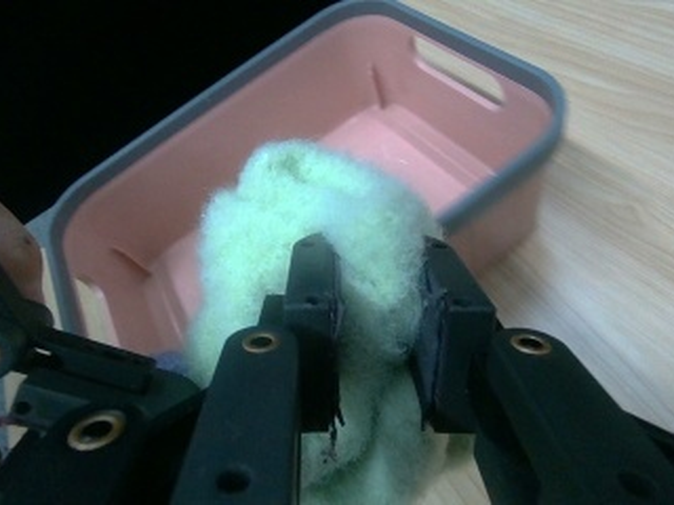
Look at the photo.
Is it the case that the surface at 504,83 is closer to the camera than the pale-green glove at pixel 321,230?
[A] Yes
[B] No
B

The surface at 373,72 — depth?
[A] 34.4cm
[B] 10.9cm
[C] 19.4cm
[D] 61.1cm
A

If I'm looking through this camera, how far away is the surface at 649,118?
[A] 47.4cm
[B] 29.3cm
B

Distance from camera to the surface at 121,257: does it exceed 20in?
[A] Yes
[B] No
B

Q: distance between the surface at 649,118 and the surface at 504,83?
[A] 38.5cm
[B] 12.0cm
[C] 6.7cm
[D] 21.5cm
B

